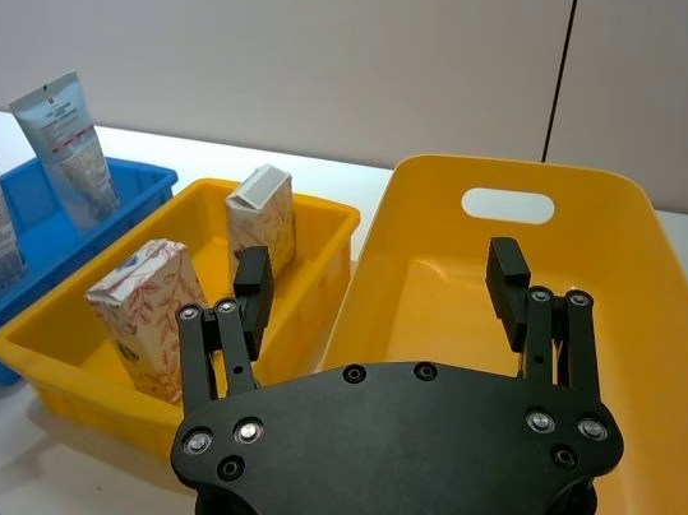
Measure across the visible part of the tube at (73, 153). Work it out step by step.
Physical span ≈ 5.4 cm
Opposite edges: (44, 168), (99, 141)
Span in pixels = √((99 - 44)² + (168 - 141)²) = 61 px
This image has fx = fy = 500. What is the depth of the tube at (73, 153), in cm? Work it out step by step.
Depth = focal length × physical span / span in pixels = 500 × 5.4 / 61 = 44.3 cm
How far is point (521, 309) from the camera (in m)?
0.16
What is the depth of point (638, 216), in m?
0.40
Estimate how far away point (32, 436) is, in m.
0.35
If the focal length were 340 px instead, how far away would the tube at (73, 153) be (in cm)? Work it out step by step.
Depth = focal length × physical span / span in pixels = 340 × 5.4 / 61 = 30.1 cm
